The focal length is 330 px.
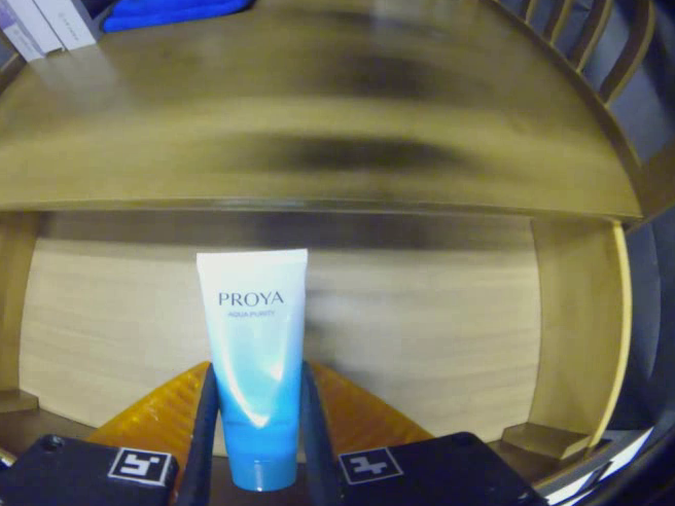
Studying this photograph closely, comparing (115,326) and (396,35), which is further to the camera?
(115,326)

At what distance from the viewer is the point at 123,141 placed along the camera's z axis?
142 mm

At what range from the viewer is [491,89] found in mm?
182

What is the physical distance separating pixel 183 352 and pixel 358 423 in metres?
0.189

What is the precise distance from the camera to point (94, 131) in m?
0.143

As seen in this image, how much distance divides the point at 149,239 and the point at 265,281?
7.59 inches

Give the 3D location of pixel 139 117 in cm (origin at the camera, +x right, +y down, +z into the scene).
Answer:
(-10.8, -8.9, 14.8)

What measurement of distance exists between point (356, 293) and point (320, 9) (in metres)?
0.273

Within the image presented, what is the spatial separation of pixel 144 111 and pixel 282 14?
0.153 meters

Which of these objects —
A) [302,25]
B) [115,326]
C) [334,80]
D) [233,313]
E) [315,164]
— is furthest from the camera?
[115,326]

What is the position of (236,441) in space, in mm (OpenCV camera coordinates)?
(-37, 94, 115)

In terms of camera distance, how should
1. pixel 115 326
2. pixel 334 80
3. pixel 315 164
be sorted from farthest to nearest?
1. pixel 115 326
2. pixel 334 80
3. pixel 315 164

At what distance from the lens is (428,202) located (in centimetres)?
14.7

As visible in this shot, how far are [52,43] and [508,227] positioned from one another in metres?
0.487

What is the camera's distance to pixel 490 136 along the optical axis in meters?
0.165

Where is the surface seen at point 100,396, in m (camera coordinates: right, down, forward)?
(-0.188, 0.146, 0.200)

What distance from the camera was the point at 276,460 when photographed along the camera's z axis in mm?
116

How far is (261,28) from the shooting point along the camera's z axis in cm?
18.6

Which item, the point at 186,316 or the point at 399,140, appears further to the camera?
the point at 186,316

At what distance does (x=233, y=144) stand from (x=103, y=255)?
0.194 meters

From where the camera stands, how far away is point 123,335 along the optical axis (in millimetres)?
223

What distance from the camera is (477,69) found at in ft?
0.621

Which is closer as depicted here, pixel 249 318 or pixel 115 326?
pixel 249 318
